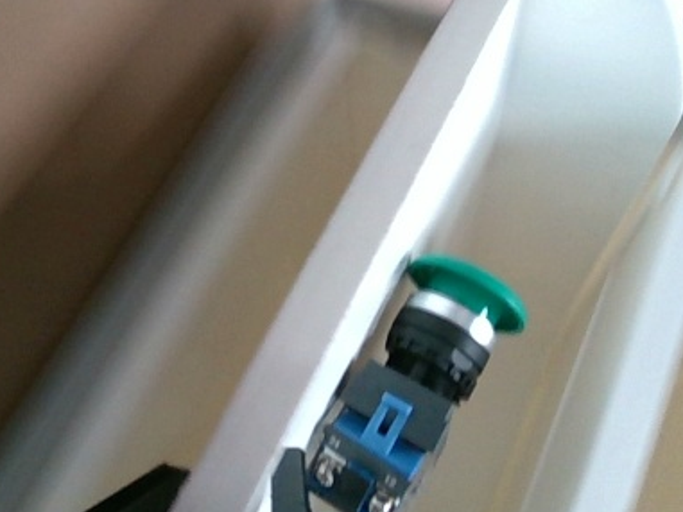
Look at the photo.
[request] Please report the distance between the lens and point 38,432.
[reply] 0.204 meters
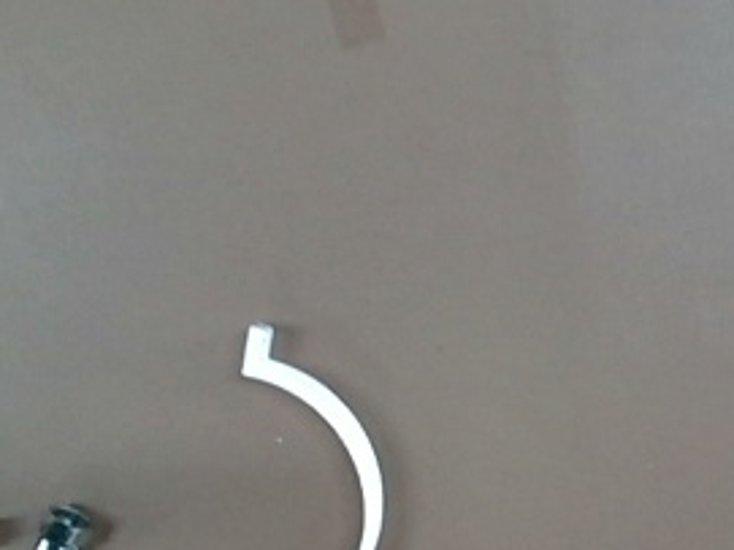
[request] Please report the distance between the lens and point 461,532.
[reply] 0.559 meters
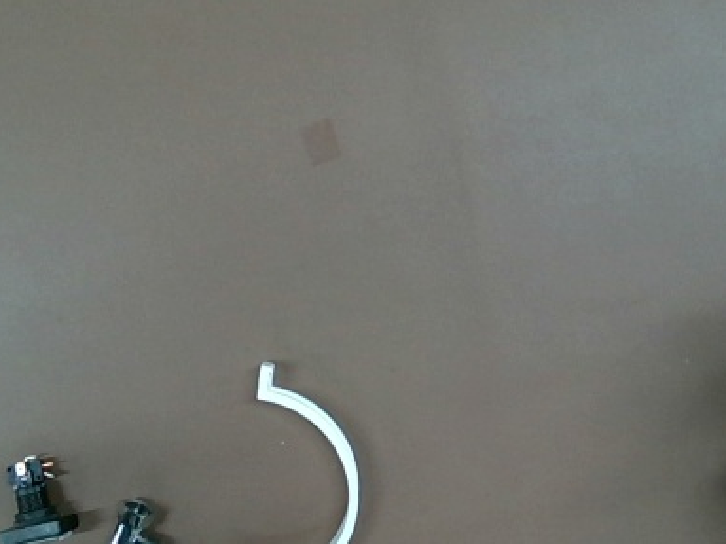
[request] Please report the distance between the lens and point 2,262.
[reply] 0.542 meters
